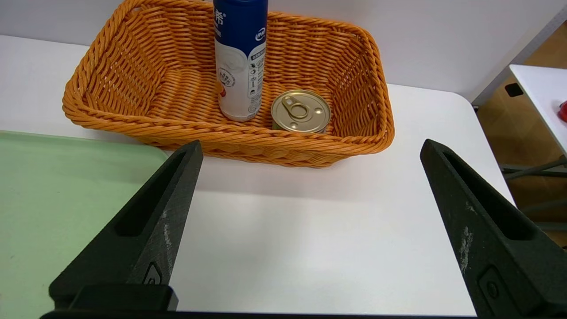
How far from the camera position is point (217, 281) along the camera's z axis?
0.264 meters

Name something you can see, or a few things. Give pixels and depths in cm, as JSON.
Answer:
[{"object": "orange basket", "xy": [132, 67], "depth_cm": 32.2}, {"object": "bottle", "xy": [238, 67], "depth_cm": 27.9}]

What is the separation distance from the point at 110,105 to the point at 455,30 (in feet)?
1.381

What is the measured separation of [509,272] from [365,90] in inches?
10.83

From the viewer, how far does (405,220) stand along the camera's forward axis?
0.329 m

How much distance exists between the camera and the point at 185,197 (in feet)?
0.342

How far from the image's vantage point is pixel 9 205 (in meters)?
0.275

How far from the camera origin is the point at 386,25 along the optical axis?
368 mm

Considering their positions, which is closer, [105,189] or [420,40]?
[105,189]

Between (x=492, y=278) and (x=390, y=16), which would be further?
(x=390, y=16)

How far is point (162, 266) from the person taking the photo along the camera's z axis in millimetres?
85

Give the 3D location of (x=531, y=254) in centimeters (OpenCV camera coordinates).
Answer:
(6.2, 2.3, 7.2)

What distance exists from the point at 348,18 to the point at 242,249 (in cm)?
30.4

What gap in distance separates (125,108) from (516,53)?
0.512 metres

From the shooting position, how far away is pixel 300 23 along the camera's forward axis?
0.349m

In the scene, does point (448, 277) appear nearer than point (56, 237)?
No

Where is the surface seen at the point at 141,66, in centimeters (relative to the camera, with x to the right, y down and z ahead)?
(-17.0, -11.3, 33.7)

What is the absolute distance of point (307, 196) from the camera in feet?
1.080
